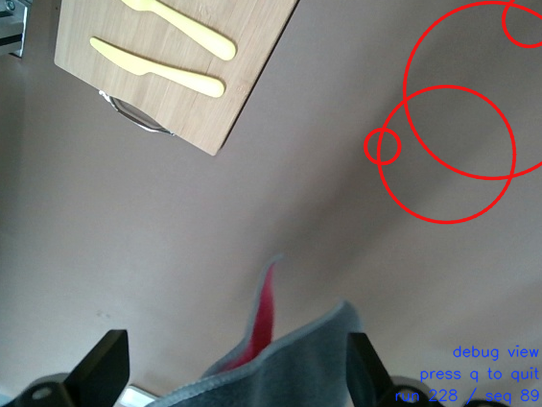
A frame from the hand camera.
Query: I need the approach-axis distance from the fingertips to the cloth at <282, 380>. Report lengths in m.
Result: 0.013 m.
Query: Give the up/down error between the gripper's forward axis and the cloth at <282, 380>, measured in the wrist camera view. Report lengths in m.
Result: Down: 0.028 m.
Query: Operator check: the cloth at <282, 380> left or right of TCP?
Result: Right.
